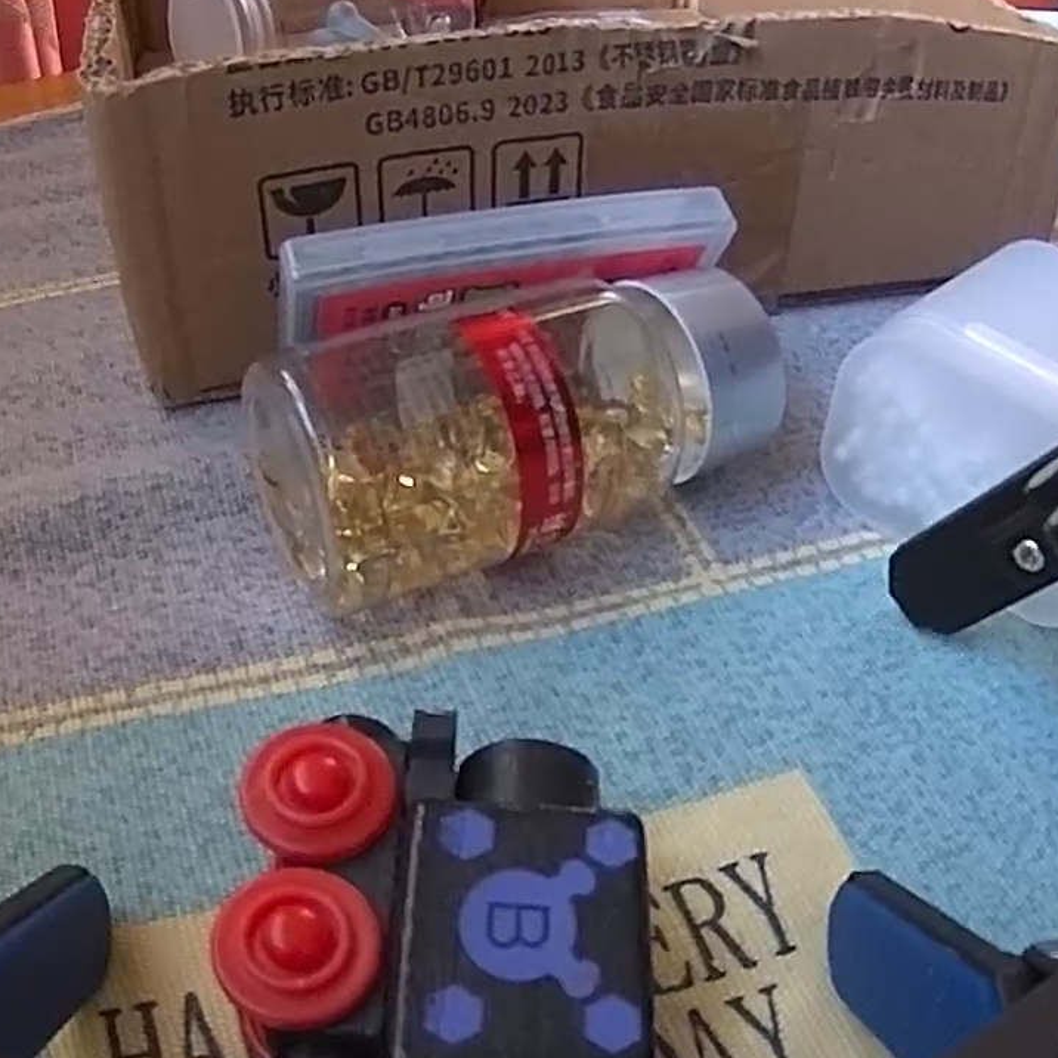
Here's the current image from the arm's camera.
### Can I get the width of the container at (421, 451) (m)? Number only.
0.041

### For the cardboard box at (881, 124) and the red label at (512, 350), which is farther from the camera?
cardboard box

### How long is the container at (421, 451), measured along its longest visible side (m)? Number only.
0.097

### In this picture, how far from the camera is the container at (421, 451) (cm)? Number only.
16.5

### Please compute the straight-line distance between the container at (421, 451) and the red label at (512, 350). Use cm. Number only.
2.3

